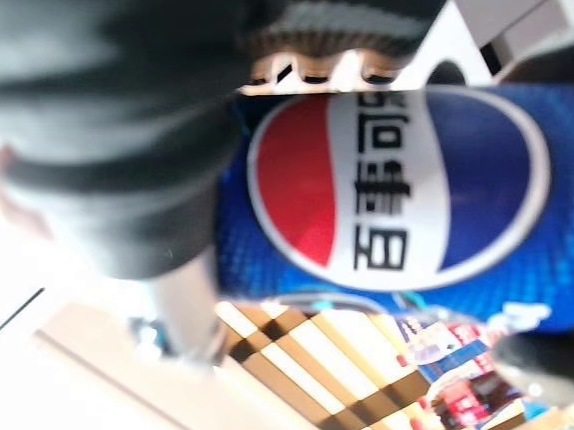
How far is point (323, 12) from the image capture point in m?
0.08

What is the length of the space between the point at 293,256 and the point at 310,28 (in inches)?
2.34

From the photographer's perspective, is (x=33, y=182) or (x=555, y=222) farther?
(x=555, y=222)

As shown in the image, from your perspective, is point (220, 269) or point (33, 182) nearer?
point (33, 182)

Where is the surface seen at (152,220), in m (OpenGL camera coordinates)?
(-0.026, -0.001, -0.060)

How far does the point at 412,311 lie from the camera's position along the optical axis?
8.6 cm

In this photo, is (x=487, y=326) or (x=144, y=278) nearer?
(x=144, y=278)

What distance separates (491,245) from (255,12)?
7.1 cm

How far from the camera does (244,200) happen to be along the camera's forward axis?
80 mm

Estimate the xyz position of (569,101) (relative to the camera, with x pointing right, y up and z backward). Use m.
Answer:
(0.072, 0.029, -0.087)

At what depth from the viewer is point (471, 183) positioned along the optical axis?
76 mm

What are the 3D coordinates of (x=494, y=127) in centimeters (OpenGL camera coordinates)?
(4.9, 2.1, -8.1)

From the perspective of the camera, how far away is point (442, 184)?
0.08m

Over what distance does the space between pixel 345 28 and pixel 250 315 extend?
105.6cm

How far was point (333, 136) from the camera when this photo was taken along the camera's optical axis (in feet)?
0.28

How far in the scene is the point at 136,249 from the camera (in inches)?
2.50

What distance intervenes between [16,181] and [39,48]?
2.5 centimetres

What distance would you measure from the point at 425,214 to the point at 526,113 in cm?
3.9

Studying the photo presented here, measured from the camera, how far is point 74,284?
0.07m

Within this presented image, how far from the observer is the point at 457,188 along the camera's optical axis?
0.247ft

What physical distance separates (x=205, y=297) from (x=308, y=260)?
29mm
